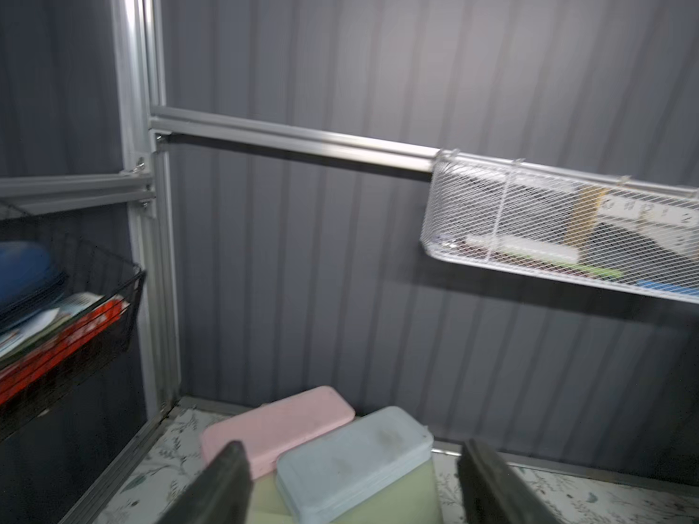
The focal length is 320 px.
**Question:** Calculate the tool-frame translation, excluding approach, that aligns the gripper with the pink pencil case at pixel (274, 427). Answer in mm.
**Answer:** You'd move 105 mm to the left and 282 mm down.

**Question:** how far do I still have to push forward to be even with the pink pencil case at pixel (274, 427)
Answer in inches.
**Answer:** About 9.3 in.

